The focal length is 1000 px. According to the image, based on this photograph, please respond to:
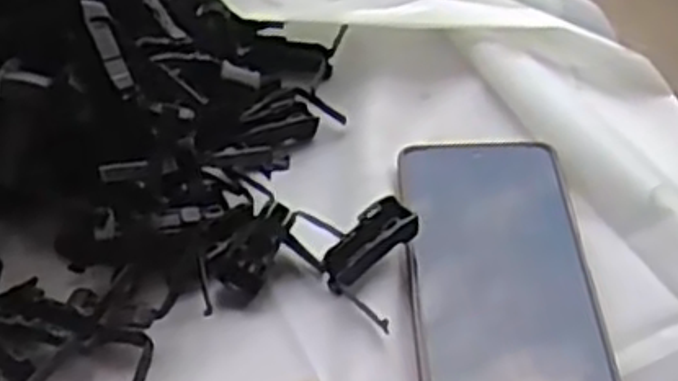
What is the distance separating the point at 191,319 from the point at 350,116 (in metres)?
0.151

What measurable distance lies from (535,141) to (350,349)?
16.4 centimetres

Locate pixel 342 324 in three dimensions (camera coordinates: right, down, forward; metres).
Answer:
(0.001, 0.057, 0.422)

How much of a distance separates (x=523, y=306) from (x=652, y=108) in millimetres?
190

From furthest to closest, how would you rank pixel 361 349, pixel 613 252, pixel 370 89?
pixel 370 89
pixel 613 252
pixel 361 349

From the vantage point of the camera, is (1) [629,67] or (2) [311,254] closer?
(2) [311,254]

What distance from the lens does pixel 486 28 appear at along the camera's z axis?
0.580 m

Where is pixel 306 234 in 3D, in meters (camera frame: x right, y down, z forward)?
(-0.015, 0.020, 0.450)

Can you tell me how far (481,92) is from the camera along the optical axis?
540 mm

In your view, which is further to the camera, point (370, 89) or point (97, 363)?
point (370, 89)

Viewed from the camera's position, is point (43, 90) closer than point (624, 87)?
Yes

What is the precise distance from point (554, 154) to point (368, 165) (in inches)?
3.62

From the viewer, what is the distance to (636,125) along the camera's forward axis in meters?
0.544

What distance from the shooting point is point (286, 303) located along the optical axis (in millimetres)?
438

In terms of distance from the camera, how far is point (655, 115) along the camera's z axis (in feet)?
1.841

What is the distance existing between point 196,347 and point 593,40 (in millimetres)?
300

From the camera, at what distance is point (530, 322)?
0.426 meters

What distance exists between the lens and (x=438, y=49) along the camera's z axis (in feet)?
1.870

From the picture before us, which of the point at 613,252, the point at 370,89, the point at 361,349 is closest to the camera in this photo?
the point at 361,349

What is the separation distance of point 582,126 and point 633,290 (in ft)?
0.353

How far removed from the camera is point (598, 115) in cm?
53.1

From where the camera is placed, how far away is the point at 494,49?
54.7 centimetres

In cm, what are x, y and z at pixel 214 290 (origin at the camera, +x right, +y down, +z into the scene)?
(-5.5, 4.4, 43.8)
